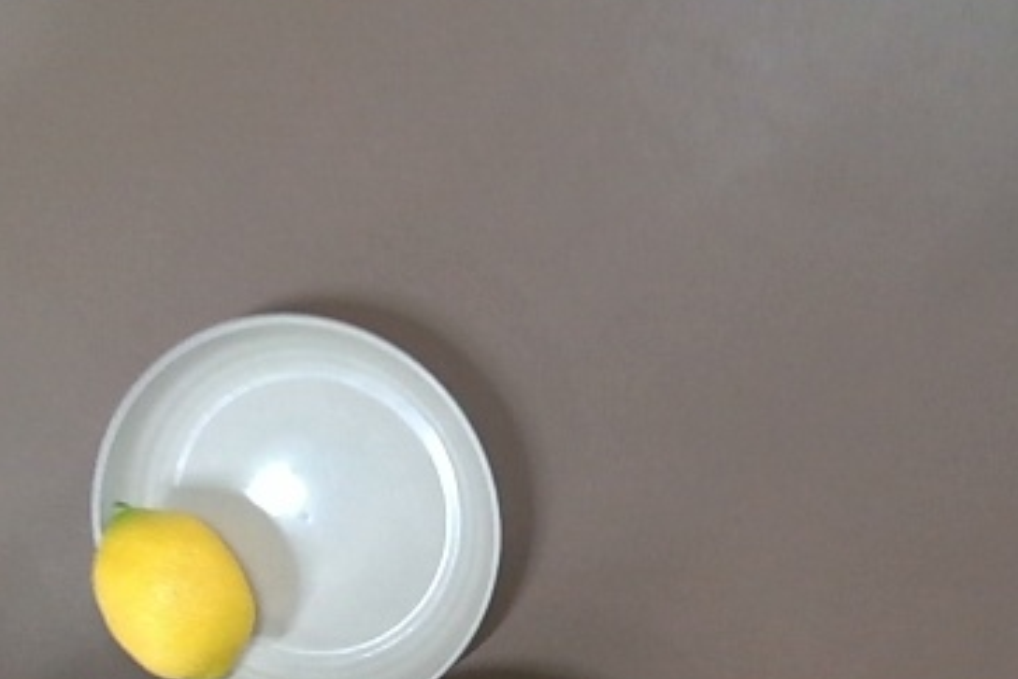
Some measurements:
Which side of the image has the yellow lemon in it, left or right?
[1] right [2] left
[2]
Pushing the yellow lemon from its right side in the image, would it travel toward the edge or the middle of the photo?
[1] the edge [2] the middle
[1]
